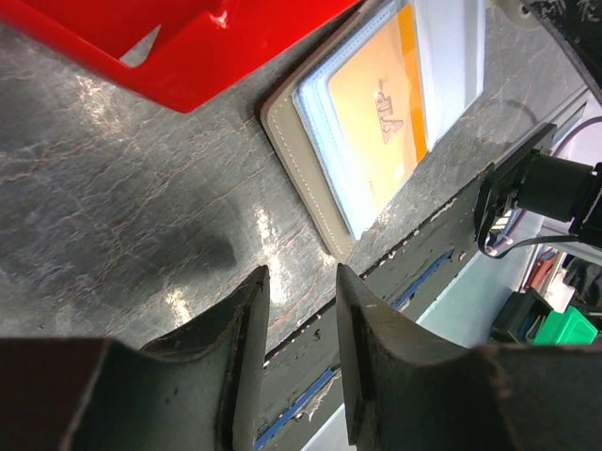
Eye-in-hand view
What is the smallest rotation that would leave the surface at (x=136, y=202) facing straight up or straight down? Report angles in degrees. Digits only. 0
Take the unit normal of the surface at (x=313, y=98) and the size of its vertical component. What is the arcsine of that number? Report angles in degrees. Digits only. 88
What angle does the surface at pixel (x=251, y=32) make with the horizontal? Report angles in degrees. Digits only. 43
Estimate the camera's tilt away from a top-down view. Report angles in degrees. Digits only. 52
